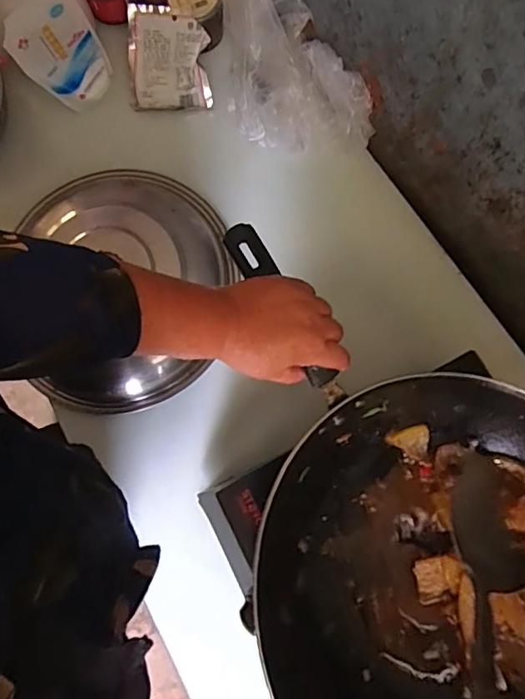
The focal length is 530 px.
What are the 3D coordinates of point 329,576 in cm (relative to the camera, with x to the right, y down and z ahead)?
(6.2, 21.5, 58.1)

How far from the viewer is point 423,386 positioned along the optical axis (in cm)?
53.4

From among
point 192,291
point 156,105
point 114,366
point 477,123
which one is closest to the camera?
point 192,291

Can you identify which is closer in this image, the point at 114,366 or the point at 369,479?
the point at 369,479

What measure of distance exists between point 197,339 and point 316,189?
0.457m

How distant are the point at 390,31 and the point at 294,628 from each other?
648 millimetres

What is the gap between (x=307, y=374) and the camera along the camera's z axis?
507 mm

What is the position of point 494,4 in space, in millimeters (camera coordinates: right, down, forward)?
(207, -308, 439)

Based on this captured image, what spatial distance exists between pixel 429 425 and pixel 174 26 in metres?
0.672

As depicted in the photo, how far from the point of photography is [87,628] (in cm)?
38.4

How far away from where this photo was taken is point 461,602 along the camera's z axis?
1.894 ft

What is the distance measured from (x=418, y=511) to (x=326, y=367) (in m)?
0.209

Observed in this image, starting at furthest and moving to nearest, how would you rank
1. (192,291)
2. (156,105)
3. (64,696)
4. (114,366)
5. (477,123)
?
(156,105), (114,366), (477,123), (192,291), (64,696)

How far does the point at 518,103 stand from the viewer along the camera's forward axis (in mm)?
491

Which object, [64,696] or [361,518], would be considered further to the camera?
[361,518]

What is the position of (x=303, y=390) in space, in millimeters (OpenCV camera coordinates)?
(52, 47, 747)

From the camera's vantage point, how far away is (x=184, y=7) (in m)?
0.745

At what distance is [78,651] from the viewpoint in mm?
365

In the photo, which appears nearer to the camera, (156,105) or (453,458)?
(453,458)

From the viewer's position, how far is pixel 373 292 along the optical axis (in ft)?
2.731

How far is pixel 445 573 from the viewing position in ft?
1.895

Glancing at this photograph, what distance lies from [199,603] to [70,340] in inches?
19.28

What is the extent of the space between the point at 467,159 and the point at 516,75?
14.5cm
